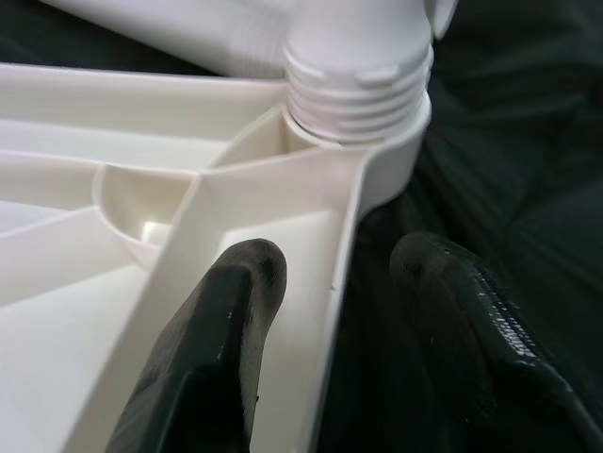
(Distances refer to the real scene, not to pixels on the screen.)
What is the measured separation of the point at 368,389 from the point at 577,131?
0.495ft

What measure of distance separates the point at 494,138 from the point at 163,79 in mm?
154

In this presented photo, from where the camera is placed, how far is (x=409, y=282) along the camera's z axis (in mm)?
89

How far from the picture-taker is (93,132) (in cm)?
20.3

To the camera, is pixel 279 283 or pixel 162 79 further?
pixel 162 79

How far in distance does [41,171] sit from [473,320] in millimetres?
175

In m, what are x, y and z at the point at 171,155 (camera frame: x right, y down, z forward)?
(-0.067, -0.034, 0.188)

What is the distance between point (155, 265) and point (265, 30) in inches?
4.91

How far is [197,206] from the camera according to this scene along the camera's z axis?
149 millimetres

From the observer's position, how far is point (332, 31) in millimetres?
120

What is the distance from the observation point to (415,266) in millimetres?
87

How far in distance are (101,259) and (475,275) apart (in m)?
0.135

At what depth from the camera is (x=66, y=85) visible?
0.187 metres

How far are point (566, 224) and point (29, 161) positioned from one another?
8.49 inches

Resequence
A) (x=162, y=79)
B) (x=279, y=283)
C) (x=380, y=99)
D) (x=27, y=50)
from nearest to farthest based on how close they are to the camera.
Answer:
(x=279, y=283) < (x=380, y=99) < (x=162, y=79) < (x=27, y=50)

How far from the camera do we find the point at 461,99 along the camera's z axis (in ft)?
0.653

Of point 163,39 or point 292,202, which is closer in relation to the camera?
point 292,202

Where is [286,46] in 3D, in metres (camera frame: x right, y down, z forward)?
(-0.007, -0.062, 0.133)

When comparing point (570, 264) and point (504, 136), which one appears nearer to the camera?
point (570, 264)

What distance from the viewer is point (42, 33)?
0.279 m

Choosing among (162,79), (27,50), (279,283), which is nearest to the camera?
(279,283)

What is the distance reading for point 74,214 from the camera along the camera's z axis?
0.143 metres

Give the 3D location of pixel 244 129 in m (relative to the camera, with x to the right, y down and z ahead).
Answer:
(-0.029, -0.043, 0.175)
